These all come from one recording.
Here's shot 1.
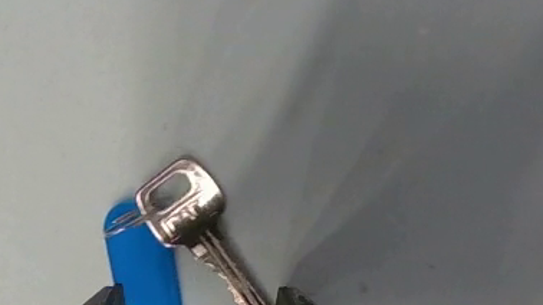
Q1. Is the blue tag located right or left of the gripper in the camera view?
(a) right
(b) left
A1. b

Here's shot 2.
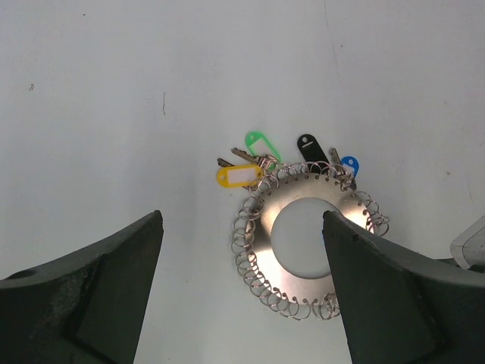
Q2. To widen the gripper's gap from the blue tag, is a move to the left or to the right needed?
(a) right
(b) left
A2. b

